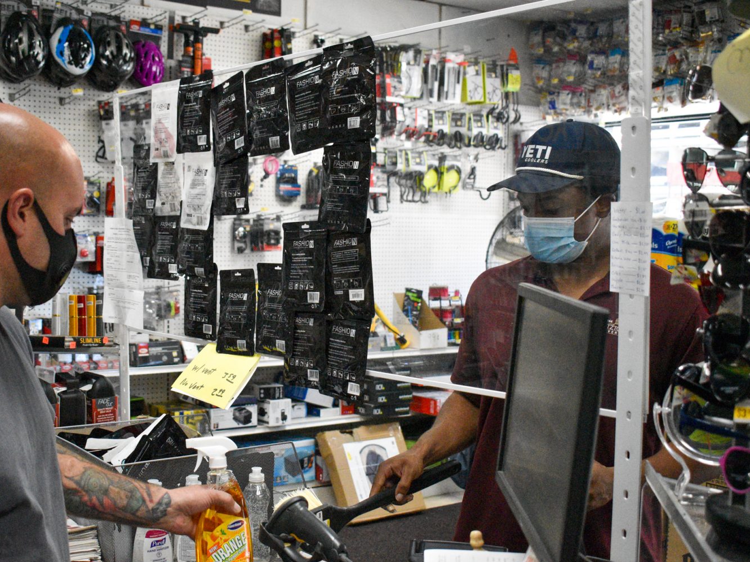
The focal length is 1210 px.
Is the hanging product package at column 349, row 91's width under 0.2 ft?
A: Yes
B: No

B: No

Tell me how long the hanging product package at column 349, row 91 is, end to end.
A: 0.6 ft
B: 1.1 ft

A: 0.6 ft

